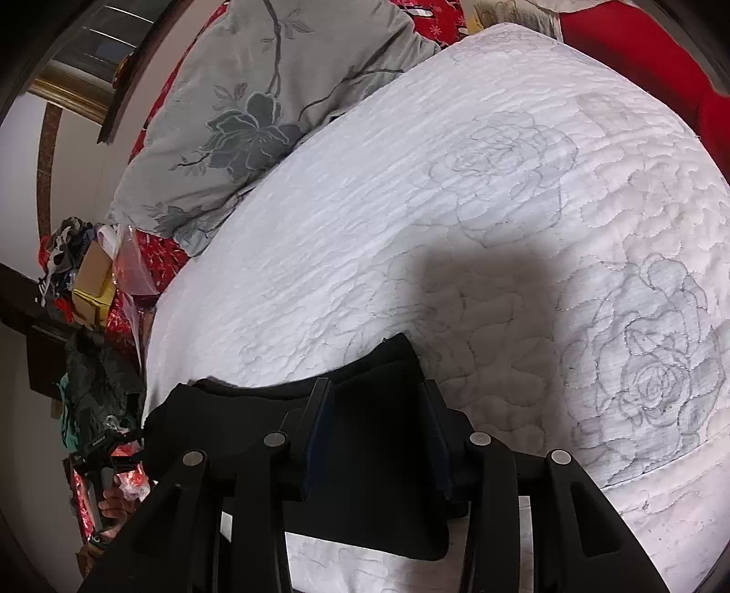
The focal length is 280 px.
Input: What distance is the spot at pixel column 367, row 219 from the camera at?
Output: 8.0 inches
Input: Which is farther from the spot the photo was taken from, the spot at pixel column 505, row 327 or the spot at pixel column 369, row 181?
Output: the spot at pixel column 369, row 181
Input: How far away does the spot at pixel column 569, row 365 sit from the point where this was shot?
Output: 3.9 inches
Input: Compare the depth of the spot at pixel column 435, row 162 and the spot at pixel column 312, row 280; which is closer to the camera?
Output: the spot at pixel column 435, row 162
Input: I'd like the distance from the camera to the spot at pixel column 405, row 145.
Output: 8.1 inches
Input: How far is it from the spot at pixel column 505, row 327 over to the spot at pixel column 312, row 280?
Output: 6.1 inches
